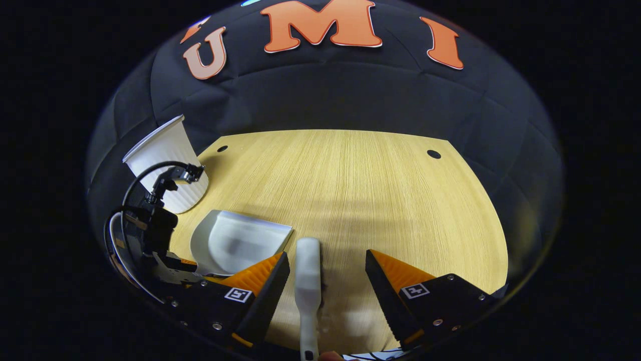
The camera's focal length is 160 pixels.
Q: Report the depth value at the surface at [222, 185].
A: 35.9 centimetres
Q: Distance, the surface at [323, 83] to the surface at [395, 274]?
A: 56.2 centimetres
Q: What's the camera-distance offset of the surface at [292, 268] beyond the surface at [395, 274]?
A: 11.5 centimetres
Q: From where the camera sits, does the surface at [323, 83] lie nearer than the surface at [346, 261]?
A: no
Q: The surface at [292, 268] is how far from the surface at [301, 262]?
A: 3.8 centimetres
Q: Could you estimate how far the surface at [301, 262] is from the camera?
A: 18.5 centimetres
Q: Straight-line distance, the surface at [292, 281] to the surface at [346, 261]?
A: 8.8 centimetres
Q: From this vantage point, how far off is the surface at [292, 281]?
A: 18.8 centimetres
